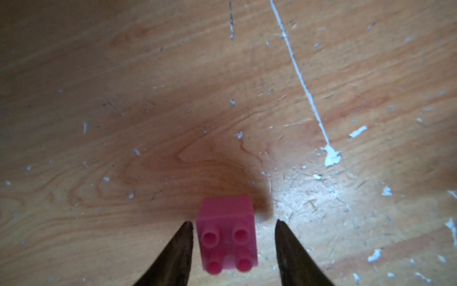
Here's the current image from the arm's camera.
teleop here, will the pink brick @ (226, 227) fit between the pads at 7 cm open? Yes
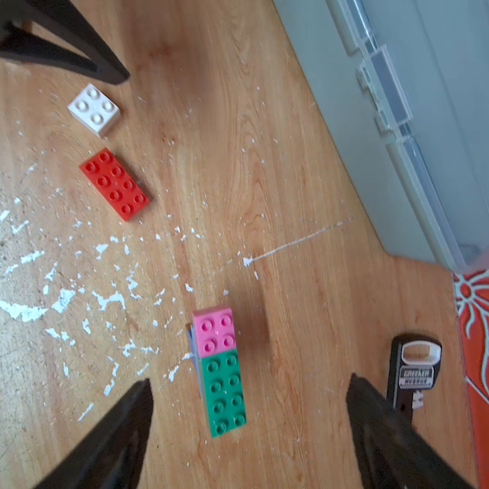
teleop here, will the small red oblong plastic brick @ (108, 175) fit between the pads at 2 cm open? No
